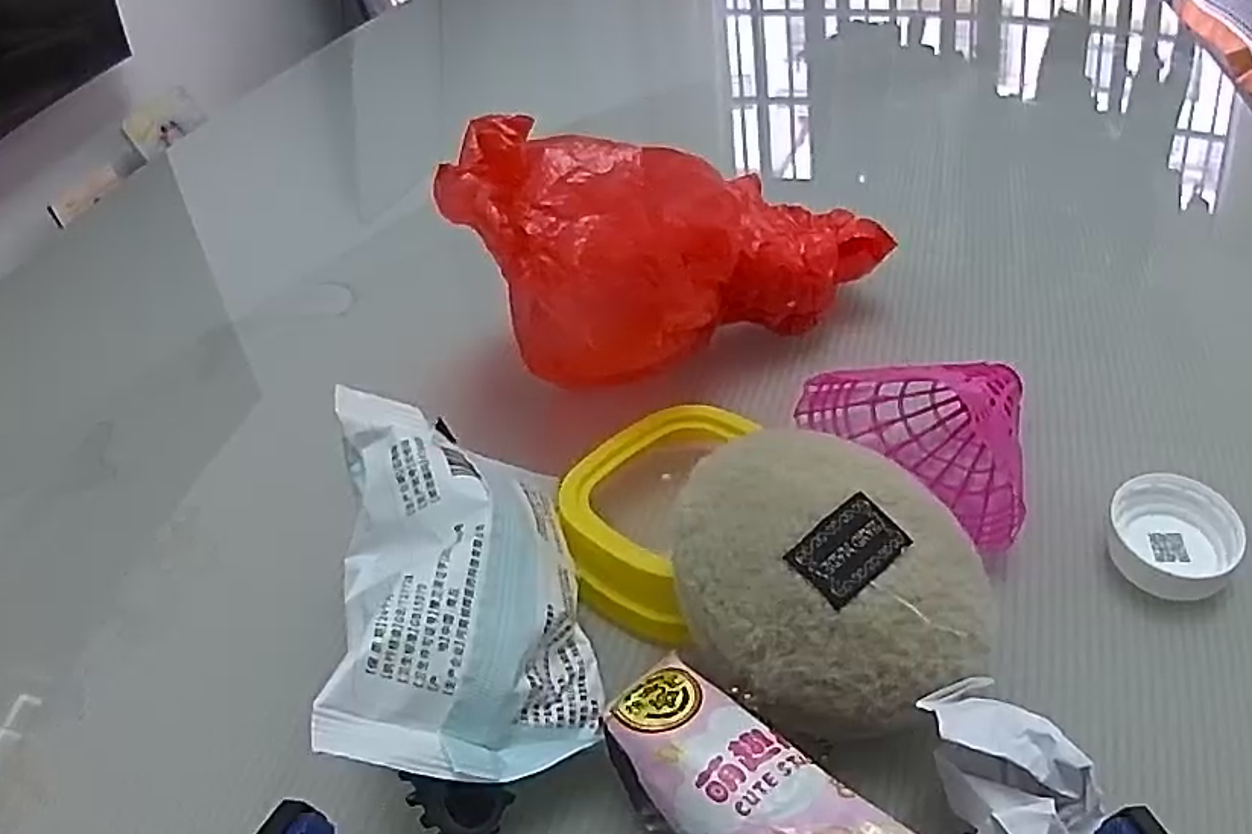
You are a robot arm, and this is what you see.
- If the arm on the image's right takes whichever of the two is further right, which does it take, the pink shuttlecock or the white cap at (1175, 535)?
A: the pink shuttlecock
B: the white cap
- B
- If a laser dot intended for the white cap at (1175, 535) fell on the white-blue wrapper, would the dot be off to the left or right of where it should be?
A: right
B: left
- B
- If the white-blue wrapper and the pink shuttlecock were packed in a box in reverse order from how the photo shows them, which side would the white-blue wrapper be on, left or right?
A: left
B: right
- B
